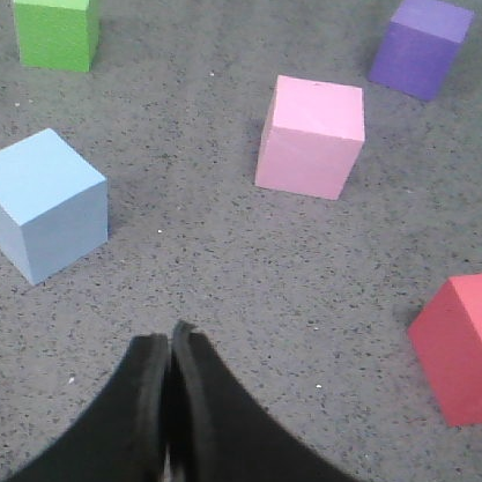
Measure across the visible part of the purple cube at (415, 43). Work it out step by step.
Real size ≈ 5.8 cm
Endpoints: (387, 32), (453, 58)
Size in the image = √((453 − 387)² + (58 − 32)²) = 71 px
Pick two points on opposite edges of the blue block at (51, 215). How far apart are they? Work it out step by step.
Real size ≈ 8.2 cm
Endpoints: (9, 145), (78, 258)
Size in the image = √((78 − 9)² + (258 − 145)²) = 132 px
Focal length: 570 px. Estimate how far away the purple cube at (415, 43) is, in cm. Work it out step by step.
Distance from the camera = focal length × real size / size in the image = 570 × 5.8 / 71 = 46.6 cm
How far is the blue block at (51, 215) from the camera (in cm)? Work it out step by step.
Distance from the camera = focal length × real size / size in the image = 570 × 8.2 / 132 = 35.4 cm
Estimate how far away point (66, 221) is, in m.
0.340
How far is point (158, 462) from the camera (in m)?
0.092
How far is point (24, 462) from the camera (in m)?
0.291
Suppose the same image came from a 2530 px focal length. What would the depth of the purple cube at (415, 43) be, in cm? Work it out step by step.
Distance from the camera = focal length × real size / size in the image = 2530 × 5.8 / 71 = 206.7 cm
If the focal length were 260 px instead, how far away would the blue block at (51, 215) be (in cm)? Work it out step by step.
Distance from the camera = focal length × real size / size in the image = 260 × 8.2 / 132 = 16.2 cm
